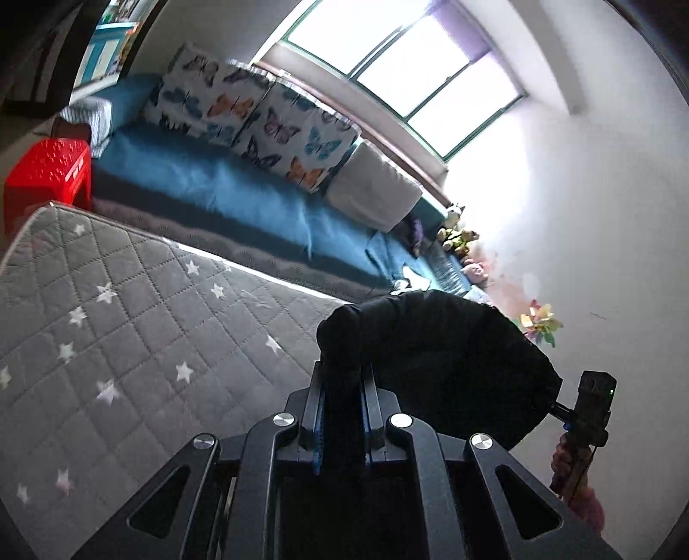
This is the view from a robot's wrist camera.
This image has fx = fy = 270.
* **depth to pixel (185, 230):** 35.8 in
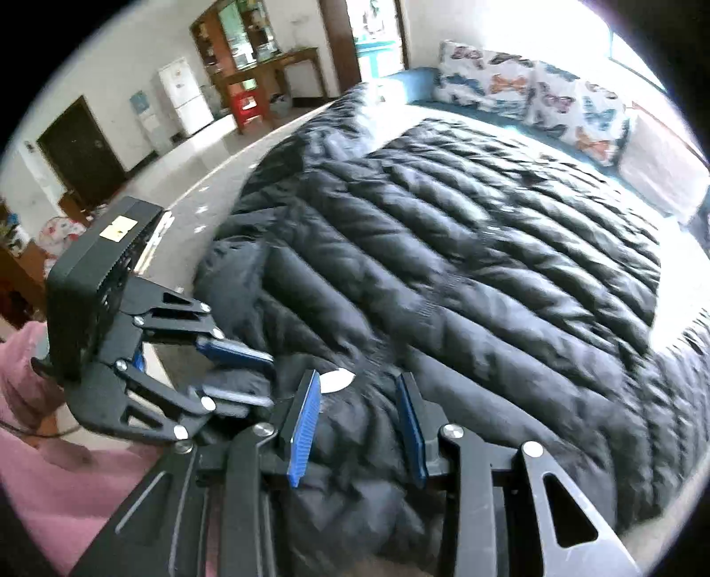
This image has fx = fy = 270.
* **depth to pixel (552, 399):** 6.0 in
